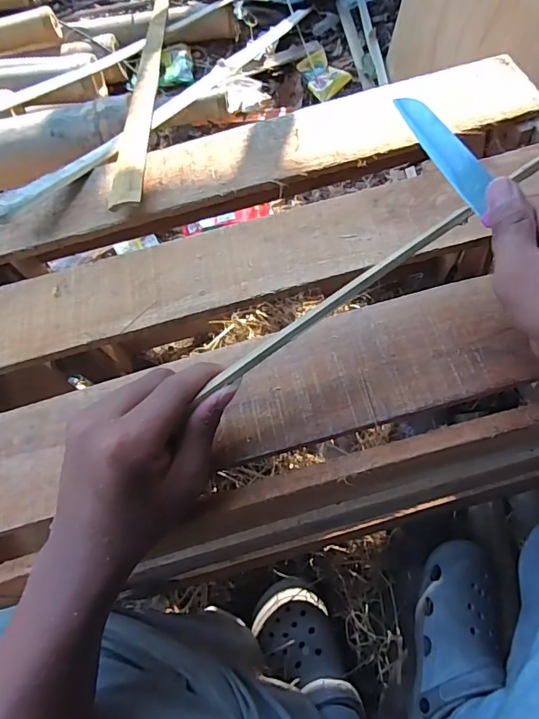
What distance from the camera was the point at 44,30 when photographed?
2.881ft

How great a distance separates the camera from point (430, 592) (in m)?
0.537

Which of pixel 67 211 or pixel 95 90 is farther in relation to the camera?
pixel 95 90

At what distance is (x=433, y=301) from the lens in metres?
0.336

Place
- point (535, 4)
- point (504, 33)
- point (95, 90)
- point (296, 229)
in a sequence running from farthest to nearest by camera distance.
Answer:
point (95, 90) > point (504, 33) > point (535, 4) > point (296, 229)

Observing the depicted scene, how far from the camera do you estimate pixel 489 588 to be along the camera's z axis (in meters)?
0.542

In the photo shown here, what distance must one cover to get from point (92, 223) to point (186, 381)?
239 mm

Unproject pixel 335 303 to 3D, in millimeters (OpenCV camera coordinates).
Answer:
(40, -34, 273)

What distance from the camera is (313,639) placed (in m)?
0.601

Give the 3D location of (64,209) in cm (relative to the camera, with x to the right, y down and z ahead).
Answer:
(-19.4, -14.2, 43.9)

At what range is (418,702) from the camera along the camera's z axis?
506 mm

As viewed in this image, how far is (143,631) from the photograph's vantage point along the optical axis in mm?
422

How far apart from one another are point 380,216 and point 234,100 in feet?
2.205

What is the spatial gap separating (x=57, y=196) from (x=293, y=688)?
1.990 feet

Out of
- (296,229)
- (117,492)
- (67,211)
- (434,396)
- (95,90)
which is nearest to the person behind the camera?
(117,492)

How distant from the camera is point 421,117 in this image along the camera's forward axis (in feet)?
0.914

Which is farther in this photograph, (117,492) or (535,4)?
(535,4)

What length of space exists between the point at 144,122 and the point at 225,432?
37.9cm

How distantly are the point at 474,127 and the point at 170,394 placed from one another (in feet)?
1.236

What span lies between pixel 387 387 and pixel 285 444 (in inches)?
3.12

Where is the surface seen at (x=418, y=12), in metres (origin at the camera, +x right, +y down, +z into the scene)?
(0.255, -0.594, 0.766)

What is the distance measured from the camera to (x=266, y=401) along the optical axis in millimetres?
317

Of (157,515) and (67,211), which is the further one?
(67,211)
